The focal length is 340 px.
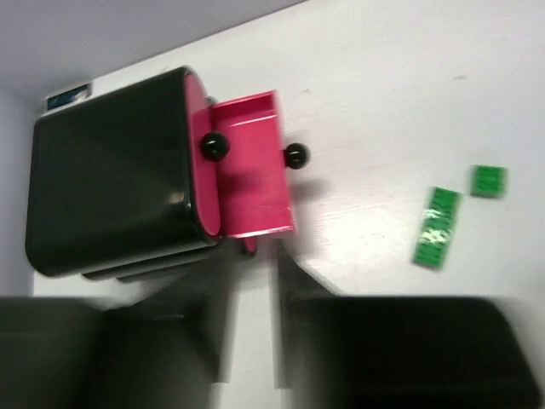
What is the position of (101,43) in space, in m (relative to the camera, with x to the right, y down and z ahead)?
(-0.287, -0.287, 0.577)

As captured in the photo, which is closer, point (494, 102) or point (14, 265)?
point (494, 102)

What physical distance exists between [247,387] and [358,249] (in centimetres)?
22.1

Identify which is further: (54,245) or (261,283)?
(261,283)

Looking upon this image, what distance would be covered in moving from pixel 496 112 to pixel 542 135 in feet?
0.19

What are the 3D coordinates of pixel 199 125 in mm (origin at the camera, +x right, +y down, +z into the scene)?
(-69, -86, 349)

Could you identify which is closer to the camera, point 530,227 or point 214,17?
point 530,227

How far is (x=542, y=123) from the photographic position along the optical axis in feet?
1.33

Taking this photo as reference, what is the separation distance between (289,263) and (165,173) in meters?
0.22

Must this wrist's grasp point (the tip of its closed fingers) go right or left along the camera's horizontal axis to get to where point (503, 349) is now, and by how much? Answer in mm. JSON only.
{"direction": "right", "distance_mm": 28}

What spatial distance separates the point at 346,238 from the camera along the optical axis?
43.0 centimetres

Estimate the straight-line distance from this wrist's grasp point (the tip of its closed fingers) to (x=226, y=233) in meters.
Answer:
0.23

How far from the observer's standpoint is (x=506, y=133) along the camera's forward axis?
0.41 metres

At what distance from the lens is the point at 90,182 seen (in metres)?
0.33

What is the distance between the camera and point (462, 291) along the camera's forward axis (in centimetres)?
37.9

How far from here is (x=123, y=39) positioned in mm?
578

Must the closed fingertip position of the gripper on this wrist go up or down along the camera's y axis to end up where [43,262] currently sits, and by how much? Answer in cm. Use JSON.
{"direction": "down", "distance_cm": 3.8}

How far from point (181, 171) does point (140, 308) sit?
0.24 meters

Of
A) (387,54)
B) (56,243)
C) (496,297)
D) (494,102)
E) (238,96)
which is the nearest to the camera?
(56,243)

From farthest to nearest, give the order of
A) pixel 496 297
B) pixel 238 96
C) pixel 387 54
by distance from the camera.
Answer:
pixel 238 96, pixel 387 54, pixel 496 297

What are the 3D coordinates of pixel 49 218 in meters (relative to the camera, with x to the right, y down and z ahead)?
(-0.216, 0.011, 0.331)

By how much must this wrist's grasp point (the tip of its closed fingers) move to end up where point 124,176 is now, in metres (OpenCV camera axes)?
(-0.130, -0.046, 0.169)

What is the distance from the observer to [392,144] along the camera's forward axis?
44.7cm

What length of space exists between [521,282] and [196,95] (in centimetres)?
41.2

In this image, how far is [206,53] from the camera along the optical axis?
1.888ft

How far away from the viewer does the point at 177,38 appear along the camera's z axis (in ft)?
1.95

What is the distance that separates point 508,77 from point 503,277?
10.19 inches
